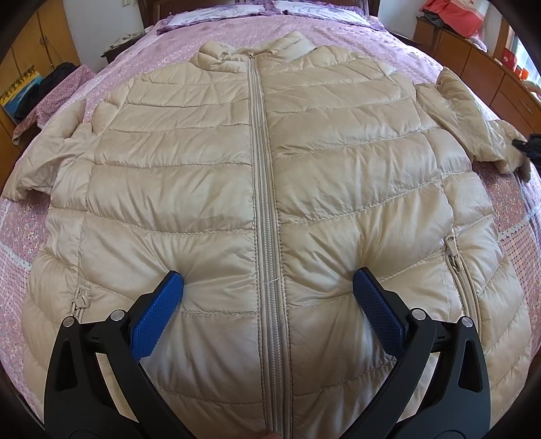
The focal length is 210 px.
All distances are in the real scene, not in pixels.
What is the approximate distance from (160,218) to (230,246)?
4.7cm

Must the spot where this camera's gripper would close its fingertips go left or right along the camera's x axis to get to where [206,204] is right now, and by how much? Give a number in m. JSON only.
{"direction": "left", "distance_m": 0.033}

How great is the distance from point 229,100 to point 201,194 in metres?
0.123

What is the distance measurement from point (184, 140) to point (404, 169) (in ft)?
0.525

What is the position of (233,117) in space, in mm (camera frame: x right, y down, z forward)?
(-30, -86, 161)

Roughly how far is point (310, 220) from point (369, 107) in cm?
13.0

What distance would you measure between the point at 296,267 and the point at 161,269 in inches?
2.55

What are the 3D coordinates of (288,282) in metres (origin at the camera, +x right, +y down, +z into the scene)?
(0.009, 0.027, 0.083)

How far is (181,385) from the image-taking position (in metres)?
0.061

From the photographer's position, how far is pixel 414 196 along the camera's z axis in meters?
0.100

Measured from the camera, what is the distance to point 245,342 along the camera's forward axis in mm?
72

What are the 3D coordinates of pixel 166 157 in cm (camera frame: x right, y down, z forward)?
(-7.3, -4.3, 13.3)

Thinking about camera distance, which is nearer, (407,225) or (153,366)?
(153,366)

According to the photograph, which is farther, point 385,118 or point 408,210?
point 385,118

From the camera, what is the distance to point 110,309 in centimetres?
7.9

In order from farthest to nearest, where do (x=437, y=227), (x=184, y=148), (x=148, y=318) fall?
(x=184, y=148), (x=437, y=227), (x=148, y=318)

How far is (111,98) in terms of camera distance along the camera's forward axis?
0.185 meters

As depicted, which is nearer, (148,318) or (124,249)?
(148,318)

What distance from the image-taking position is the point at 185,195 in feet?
0.374

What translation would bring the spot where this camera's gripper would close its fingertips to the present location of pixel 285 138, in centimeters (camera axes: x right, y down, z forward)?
(1.2, -8.9, 0.4)

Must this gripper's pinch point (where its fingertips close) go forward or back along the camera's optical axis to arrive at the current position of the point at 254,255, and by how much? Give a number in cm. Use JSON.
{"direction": "back", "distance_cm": 3.9}

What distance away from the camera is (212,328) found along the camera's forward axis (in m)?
0.076

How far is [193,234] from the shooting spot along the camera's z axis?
100 millimetres

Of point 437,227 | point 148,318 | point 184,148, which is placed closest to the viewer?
point 148,318

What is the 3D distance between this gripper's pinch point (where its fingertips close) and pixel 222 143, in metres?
0.095

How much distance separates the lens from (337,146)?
4.82 inches
